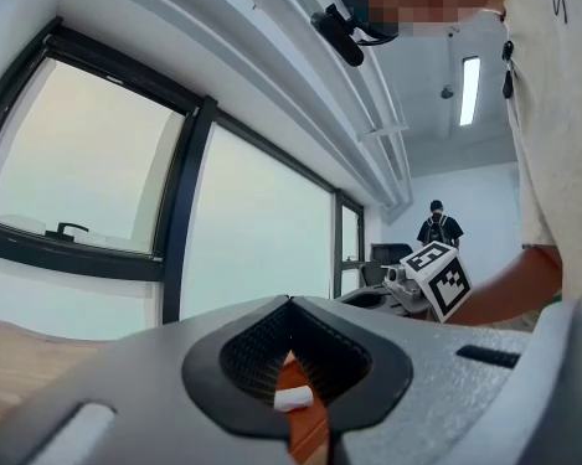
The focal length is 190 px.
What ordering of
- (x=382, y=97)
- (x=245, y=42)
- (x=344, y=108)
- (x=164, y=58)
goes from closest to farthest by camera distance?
(x=164, y=58) < (x=245, y=42) < (x=382, y=97) < (x=344, y=108)

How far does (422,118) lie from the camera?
96.17 inches

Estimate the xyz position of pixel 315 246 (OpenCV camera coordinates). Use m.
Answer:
(0.240, 0.135, 1.816)

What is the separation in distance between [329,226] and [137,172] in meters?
1.782

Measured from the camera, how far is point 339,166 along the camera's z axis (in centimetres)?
158.3

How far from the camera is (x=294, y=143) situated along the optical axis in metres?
1.274

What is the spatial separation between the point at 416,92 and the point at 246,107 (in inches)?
106.35

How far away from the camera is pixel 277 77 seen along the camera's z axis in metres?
0.905

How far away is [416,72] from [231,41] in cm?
249.8

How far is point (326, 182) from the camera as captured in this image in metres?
1.974

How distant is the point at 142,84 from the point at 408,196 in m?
3.568

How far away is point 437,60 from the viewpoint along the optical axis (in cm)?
137.2

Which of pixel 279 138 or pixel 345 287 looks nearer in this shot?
pixel 279 138

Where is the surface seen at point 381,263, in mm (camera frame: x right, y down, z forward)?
(676, 245, 1331)

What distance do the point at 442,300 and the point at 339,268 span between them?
6.294ft

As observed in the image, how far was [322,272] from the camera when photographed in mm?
1872

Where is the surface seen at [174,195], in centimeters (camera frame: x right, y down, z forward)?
(-52.1, -15.5, 74.6)

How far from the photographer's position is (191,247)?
35.63 inches

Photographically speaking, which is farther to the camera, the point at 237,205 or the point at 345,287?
the point at 345,287

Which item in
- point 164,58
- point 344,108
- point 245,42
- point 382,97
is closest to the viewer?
point 164,58

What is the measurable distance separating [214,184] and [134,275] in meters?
0.623

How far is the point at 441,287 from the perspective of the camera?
0.177 metres

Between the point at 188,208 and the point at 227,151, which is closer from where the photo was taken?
the point at 188,208
